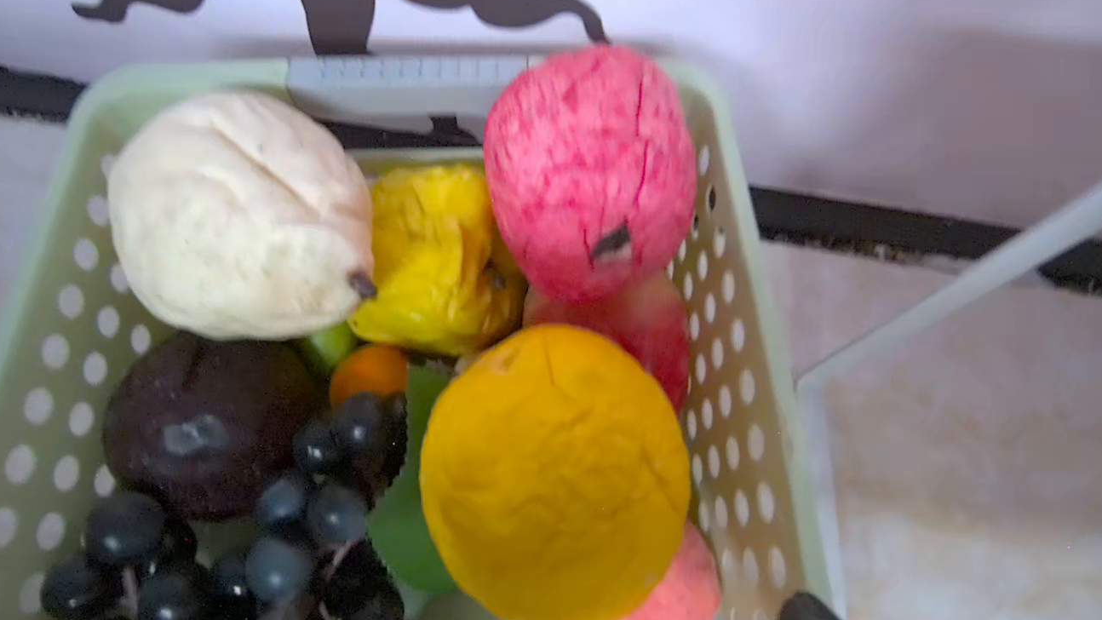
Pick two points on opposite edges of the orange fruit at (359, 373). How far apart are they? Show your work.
Physical size ≈ 2.7 cm
Edges: (330, 380), (407, 364)
Size in the image = √((407 - 330)² + (380 - 364)²) = 79 px
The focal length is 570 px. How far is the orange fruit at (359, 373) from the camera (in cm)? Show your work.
Distance = focal length · physical size / size in the image = 570 · 2.7 / 79 = 19.5 cm
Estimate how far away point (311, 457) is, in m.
0.171
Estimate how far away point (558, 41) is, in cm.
25.6
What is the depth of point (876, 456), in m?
0.228
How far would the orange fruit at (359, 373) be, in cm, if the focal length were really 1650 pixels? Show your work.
Distance = focal length · physical size / size in the image = 1650 · 2.7 / 79 = 56.4 cm
